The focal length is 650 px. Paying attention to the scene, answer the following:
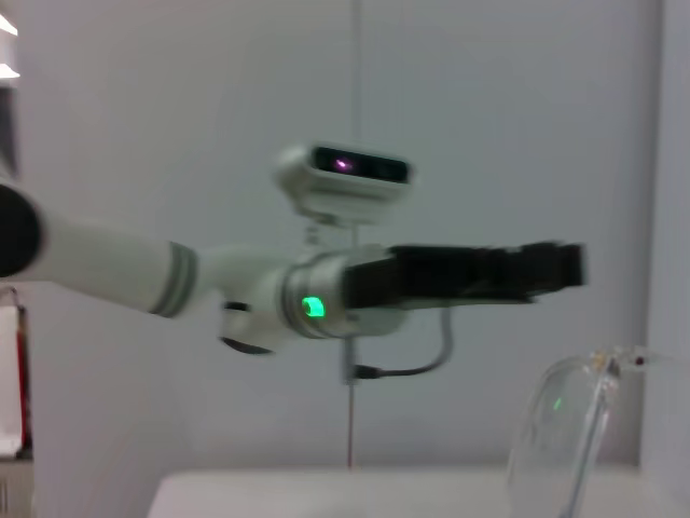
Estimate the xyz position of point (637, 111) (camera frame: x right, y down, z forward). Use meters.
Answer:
(0.351, -0.184, 0.809)

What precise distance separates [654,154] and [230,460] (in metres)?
0.647

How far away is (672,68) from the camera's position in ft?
2.586

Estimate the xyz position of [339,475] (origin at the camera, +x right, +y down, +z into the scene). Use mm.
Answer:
(-15, 257, 786)

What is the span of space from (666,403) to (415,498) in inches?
12.95

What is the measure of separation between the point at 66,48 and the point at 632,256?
2.348 feet

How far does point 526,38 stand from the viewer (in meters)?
0.784

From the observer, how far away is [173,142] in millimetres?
756

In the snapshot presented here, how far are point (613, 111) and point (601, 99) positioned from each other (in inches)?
0.87

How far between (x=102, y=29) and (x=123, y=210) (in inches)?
7.90

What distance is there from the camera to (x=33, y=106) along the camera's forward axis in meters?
0.736

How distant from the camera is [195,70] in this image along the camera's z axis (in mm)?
746

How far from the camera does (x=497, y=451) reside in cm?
84.5

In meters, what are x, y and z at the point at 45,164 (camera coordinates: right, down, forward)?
(-0.346, -0.109, 0.745)

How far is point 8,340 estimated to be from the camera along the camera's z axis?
207.9 centimetres

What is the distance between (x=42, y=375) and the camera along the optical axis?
785 millimetres

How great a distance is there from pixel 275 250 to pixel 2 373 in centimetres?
169.2

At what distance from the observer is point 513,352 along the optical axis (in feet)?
2.735
